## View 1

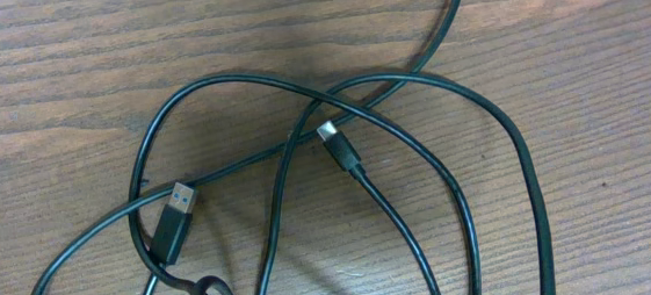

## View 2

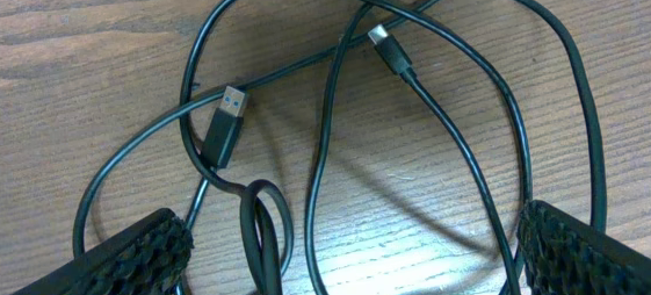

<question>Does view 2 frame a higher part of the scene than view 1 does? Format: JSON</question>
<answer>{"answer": "no"}</answer>
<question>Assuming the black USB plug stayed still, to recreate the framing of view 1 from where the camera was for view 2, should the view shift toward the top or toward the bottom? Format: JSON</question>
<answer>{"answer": "toward the top"}</answer>
